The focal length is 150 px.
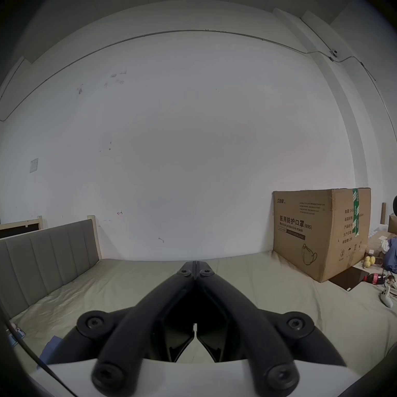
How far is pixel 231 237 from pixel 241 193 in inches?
14.19

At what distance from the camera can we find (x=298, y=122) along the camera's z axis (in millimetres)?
1119

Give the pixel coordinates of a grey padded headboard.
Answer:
[39, 257]

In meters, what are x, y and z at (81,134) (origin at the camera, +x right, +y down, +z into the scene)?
(-1.157, -0.637, 1.048)

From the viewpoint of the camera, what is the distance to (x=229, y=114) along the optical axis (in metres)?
1.10

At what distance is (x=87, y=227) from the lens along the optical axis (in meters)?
0.93

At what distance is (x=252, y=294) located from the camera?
581 millimetres

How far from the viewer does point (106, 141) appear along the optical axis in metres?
1.07

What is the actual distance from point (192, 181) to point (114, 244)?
0.85m

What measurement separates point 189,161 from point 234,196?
1.459 feet

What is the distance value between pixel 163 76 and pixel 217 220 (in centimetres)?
142.9

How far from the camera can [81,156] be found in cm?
105.4

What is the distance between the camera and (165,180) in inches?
43.06

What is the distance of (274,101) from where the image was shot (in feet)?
3.63

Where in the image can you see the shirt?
(53, 348)

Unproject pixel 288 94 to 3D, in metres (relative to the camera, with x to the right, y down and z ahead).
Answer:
(0.966, -1.114, 1.105)
